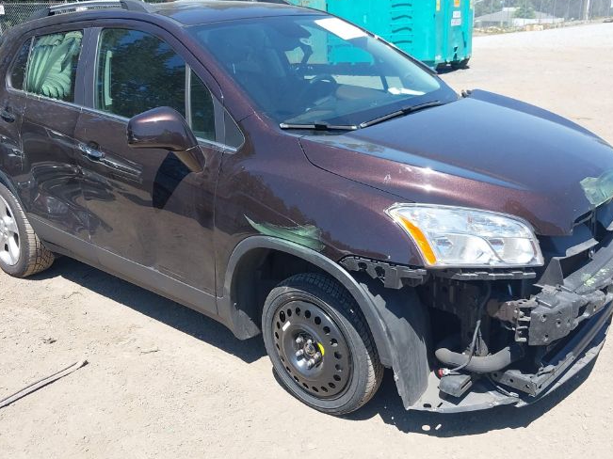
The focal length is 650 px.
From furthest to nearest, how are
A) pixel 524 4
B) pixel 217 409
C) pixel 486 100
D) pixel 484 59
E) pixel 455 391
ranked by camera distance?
pixel 524 4, pixel 484 59, pixel 486 100, pixel 217 409, pixel 455 391

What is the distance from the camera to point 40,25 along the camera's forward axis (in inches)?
173

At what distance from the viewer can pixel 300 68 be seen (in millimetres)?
3621

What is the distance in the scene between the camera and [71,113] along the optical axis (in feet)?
13.0

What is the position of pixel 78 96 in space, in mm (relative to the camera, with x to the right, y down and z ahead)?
(-1388, -812, 3958)

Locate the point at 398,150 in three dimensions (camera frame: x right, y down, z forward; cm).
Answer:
(42, -36, 292)

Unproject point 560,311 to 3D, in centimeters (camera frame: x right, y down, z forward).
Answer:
(101, 33, 258)

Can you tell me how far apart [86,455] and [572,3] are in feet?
187

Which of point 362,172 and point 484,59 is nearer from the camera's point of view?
point 362,172

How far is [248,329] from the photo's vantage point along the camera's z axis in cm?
346

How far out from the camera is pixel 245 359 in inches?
151

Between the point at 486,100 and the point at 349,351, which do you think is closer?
the point at 349,351

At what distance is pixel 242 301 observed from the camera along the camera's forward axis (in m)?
3.36

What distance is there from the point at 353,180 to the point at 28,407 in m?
2.17

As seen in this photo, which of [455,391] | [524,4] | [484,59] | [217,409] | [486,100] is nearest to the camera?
[455,391]

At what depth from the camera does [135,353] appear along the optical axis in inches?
156

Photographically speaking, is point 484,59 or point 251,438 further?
point 484,59

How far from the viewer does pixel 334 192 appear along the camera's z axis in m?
2.78

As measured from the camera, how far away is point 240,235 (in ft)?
10.2

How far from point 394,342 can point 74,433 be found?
66.6 inches

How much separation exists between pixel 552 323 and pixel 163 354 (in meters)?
2.32

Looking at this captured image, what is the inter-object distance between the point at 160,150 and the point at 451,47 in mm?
16135

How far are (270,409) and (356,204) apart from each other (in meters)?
1.27
